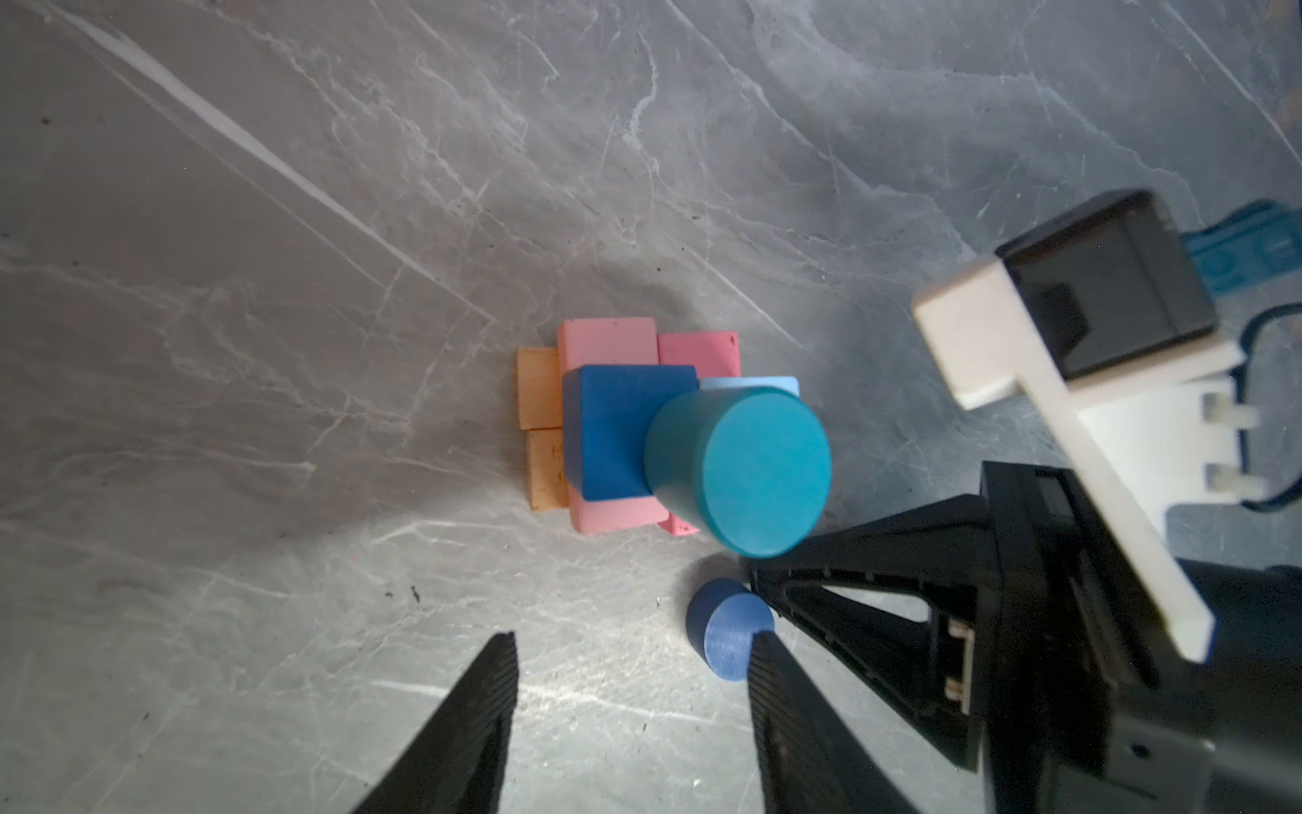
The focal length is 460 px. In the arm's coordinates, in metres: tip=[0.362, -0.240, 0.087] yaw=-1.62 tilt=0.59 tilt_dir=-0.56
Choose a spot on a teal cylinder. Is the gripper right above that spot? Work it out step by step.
Teal cylinder: pixel (739, 453)
Where the gripper would land: (566, 560)
Gap right in the picture ≈ 0.015 m
Gap up in the picture ≈ 0.042 m
Picture right, in the arm's axes = (cos(yaw), sin(yaw)) = (cos(-1.62), sin(-1.62)) = (-0.049, -0.999)
Picture up, in the arm's axes = (-sin(yaw), cos(yaw)) = (0.999, -0.049)
Move = gap right × picture right + gap up × picture up = 0.015 × (-0.049, -0.999) + 0.042 × (0.999, -0.049) = (0.041, -0.017) m
New position = tip + move = (0.362, -0.240) + (0.041, -0.017) = (0.403, -0.257) m
Distance to move = √(0.041² + (-0.017)²) = 0.044 m
Lined up (within 0.02 m)? 0.044 ≥ 0.02, so no
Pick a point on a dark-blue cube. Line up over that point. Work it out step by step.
Dark-blue cube: pixel (617, 397)
Where the gripper would land: (566, 560)
Gap right in the picture ≈ 0.000 m
Gap up in the picture ≈ 0.052 m
Picture right, in the arm's axes = (cos(yaw), sin(yaw)) = (cos(-1.62), sin(-1.62)) = (-0.049, -0.999)
Picture up, in the arm's axes = (-sin(yaw), cos(yaw)) = (0.999, -0.049)
Move = gap right × picture right + gap up × picture up = 0.000 × (-0.049, -0.999) + 0.052 × (0.999, -0.049) = (0.052, -0.003) m
New position = tip + move = (0.362, -0.240) + (0.052, -0.003) = (0.414, -0.243) m
Distance to move = √(0.052² + (-0.003)²) = 0.052 m
Lined up before the move (within 0.02 m)? 0.052 ≥ 0.02, so no
